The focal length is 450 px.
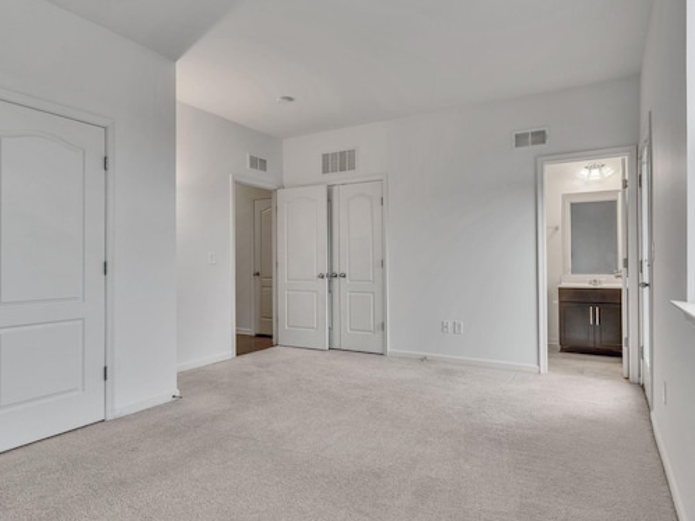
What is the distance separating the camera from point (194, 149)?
4.80 m

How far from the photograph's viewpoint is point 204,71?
3.90 metres

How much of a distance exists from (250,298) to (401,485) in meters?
5.16

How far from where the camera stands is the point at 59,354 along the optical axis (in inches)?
118

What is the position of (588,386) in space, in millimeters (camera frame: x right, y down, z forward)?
(2086, 1088, 3760)

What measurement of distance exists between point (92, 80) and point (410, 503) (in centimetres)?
330

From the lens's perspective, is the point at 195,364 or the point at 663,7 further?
the point at 195,364

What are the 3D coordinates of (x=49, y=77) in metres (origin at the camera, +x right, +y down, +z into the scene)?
(-1.88, -1.16, 2.95)

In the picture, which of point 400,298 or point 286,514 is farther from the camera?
point 400,298

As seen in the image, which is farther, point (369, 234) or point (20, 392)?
point (369, 234)

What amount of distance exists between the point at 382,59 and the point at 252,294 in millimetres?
4345

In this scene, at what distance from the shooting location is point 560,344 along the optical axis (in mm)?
5193

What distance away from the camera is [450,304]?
480cm

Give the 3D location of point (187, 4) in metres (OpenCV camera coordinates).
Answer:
(-1.01, -1.63, 2.91)

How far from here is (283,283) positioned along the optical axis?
598 centimetres

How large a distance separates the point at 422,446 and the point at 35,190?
9.30 feet

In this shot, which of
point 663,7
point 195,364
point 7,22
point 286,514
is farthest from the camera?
point 195,364

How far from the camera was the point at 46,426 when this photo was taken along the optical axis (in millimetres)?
2931

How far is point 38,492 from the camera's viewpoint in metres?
2.22

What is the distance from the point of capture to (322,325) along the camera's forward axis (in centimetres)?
564

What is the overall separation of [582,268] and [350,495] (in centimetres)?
443

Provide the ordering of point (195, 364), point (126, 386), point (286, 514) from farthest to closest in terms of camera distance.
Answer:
point (195, 364) → point (126, 386) → point (286, 514)

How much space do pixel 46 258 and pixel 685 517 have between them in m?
3.60
